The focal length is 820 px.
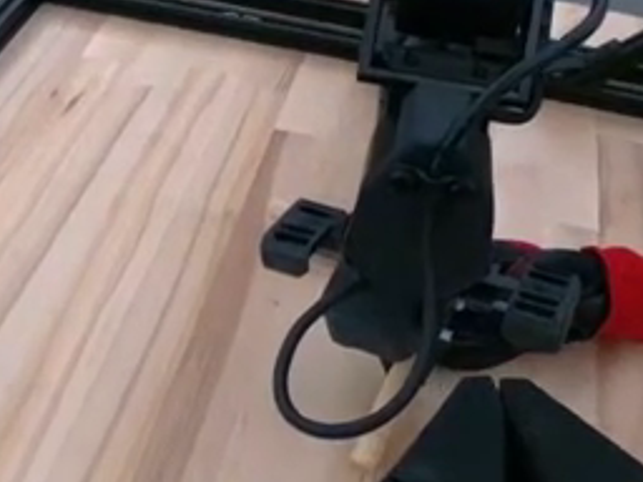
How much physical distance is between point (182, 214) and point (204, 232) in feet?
0.08

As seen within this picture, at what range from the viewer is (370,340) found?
388 millimetres

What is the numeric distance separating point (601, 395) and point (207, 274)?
285 millimetres

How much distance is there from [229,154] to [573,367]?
0.32 meters

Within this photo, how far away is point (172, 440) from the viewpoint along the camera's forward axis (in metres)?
0.49

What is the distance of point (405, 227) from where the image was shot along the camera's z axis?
0.34m

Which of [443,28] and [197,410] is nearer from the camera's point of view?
[443,28]

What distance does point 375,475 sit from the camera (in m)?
0.48

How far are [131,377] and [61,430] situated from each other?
0.05m

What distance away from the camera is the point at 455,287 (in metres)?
0.35

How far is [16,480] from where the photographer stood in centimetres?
47.3

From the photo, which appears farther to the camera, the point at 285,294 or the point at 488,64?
the point at 285,294

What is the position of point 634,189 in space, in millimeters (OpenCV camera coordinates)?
(270, -45, 678)

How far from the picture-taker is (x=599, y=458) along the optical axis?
0.249 feet

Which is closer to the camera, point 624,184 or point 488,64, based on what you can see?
point 488,64

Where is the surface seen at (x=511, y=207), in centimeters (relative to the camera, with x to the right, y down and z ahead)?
(15.5, -2.7, 65.3)

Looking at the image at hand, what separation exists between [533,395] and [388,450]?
41.6 cm

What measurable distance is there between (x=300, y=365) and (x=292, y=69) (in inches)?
12.90

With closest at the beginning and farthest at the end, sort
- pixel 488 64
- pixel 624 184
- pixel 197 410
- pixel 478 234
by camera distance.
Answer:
pixel 478 234 → pixel 488 64 → pixel 197 410 → pixel 624 184

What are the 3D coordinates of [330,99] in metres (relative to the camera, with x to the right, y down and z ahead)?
(0.010, -0.125, 0.735)

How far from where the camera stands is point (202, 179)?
2.137 feet

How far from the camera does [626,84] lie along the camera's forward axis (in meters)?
0.76

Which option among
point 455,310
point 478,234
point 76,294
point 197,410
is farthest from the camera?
point 76,294
